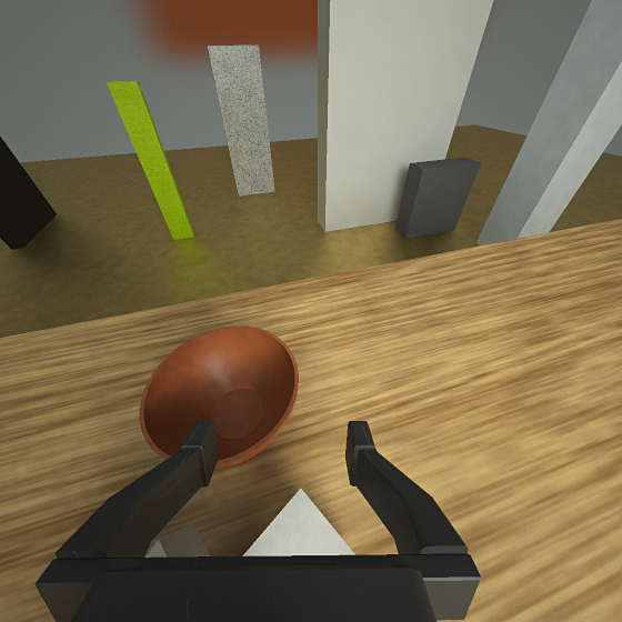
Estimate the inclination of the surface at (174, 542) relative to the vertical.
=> 30°
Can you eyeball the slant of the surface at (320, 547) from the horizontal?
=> 0°
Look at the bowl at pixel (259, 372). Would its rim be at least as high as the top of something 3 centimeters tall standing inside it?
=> yep
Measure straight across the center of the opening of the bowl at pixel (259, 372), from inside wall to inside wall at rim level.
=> 11 centimeters
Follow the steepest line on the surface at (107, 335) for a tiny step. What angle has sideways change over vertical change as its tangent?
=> 90°
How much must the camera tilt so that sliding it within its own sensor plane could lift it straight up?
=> 44°
